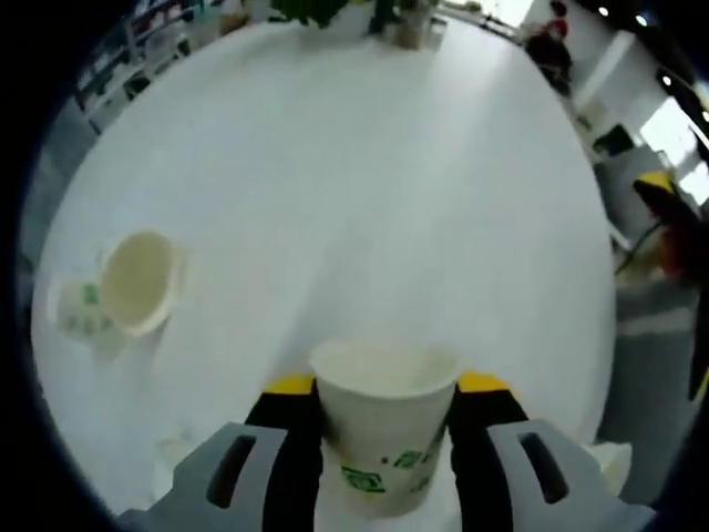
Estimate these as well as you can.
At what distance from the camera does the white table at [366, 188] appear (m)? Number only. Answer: 0.182
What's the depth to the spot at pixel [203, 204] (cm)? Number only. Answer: 16.0
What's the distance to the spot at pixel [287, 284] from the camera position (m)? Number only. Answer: 0.150
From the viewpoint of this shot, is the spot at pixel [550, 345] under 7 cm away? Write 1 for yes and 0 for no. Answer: 0
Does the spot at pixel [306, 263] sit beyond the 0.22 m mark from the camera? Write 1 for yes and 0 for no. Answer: 0
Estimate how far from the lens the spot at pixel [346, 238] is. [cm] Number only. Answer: 16.6
